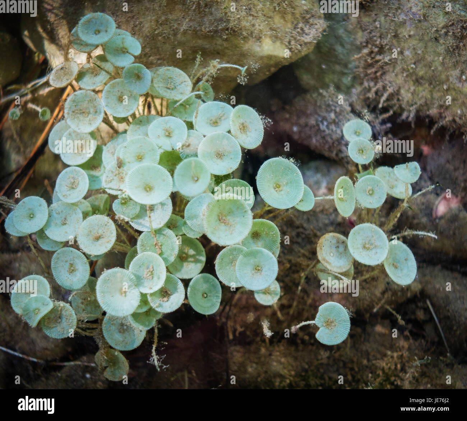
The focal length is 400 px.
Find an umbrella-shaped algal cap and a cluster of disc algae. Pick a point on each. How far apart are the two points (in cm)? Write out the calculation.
Umbrella-shaped algal cap: at (280, 183), depth ~ 8.3 cm
Cluster of disc algae: at (147, 197), depth ~ 7.8 cm
Offset in the image plane ~ 2.7 cm
Depth offset = 8.3 - 7.8 = 0.5 cm
Straight-line distance = sqrt(offset in the image plane**2 + depth offset**2) = sqrt(2.7**2 + 0.5**2) = 2.7 cm
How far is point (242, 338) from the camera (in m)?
0.09
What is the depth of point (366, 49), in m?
0.10
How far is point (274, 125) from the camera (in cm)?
9.9
